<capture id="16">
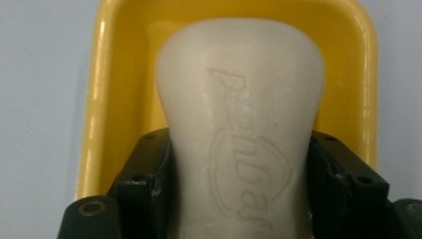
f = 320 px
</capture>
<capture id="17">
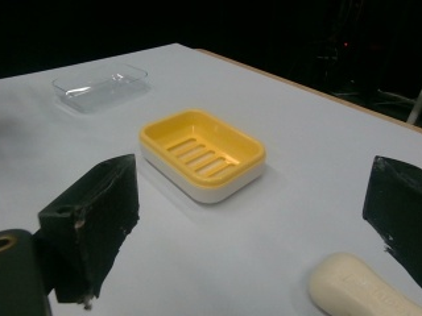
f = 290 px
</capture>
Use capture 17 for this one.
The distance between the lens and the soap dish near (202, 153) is 33.8 centimetres.
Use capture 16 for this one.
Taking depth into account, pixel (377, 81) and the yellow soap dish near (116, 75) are 8.6 centimetres apart.
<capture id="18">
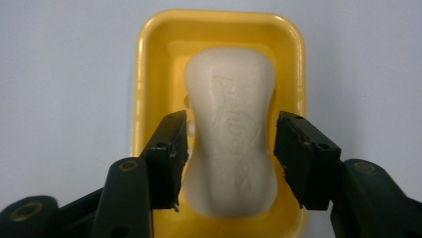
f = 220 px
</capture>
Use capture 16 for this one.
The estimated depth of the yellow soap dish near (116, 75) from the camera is 10.6 centimetres.
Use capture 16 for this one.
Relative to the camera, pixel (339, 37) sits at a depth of 11.2 centimetres.
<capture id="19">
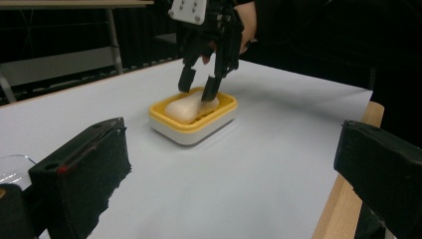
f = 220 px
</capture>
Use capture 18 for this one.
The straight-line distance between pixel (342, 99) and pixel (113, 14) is 17.4 centimetres.
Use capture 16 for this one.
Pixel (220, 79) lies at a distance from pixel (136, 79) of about 5.6 centimetres.
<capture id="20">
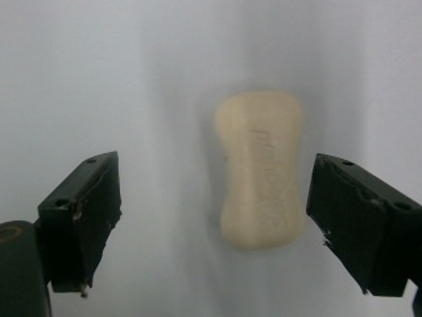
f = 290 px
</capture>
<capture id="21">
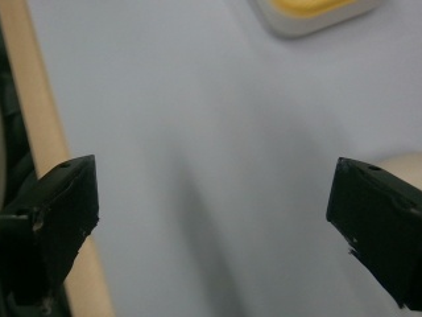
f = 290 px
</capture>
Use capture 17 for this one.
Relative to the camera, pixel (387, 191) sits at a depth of 8.0 centimetres.
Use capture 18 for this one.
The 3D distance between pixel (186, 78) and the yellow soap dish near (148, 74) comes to 3.0 centimetres.
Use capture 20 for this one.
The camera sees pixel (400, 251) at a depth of 7.3 centimetres.
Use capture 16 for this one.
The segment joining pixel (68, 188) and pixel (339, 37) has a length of 11.7 centimetres.
